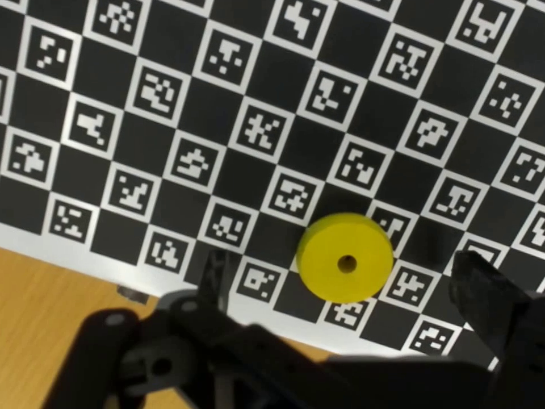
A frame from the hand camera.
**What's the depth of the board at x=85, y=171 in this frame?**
15.9 cm

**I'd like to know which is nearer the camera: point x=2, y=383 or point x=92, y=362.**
point x=92, y=362

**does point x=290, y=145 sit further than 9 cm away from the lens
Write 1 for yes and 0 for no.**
1

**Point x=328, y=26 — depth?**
14.4 cm

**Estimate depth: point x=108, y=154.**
15.7 cm

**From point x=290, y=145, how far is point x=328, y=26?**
4.3 cm

